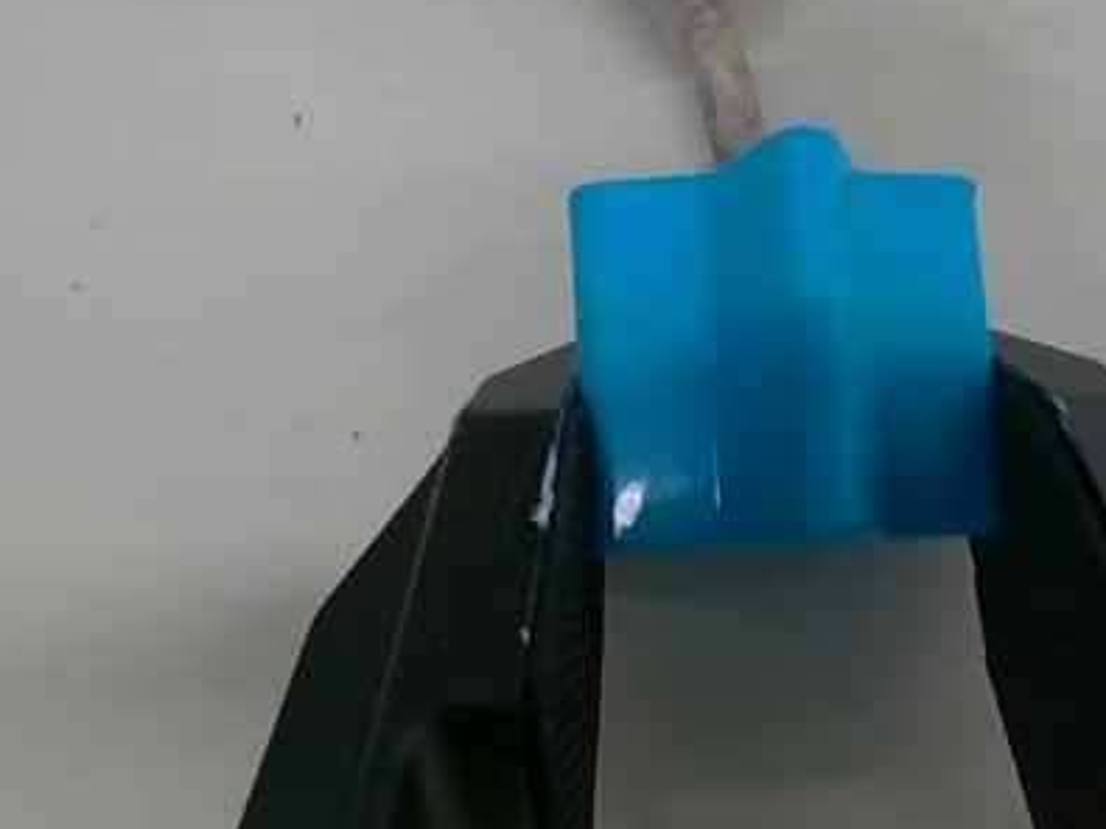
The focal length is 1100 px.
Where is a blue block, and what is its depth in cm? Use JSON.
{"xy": [788, 365], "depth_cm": 7.9}
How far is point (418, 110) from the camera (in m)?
0.111
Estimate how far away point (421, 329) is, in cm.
10.5
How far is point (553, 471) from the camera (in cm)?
7.1
